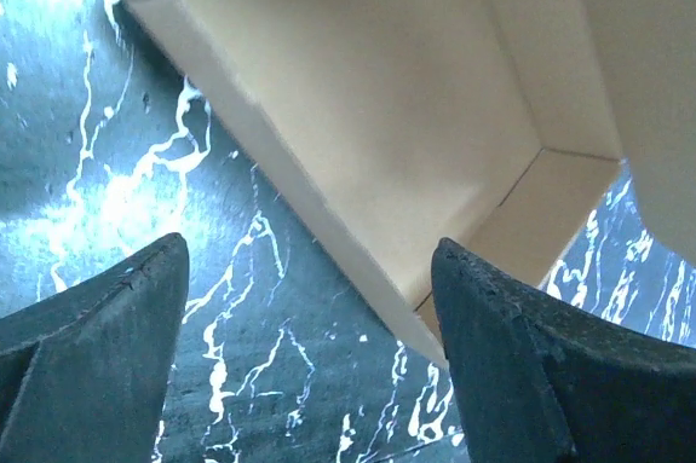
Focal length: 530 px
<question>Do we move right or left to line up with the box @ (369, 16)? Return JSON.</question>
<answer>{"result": "right"}</answer>
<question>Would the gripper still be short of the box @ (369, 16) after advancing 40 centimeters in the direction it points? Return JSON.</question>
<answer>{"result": false}</answer>
